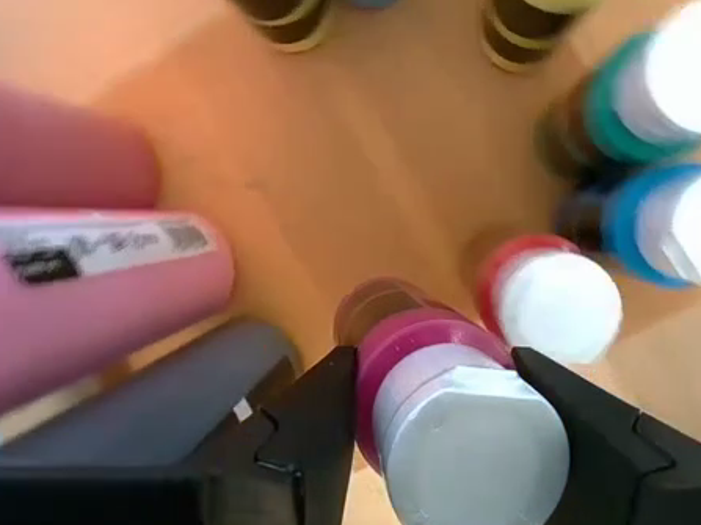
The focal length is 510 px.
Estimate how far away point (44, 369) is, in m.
0.109
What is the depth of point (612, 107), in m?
0.125
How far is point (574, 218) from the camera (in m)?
0.177
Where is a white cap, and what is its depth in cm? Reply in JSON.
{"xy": [461, 425], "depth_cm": 7.3}
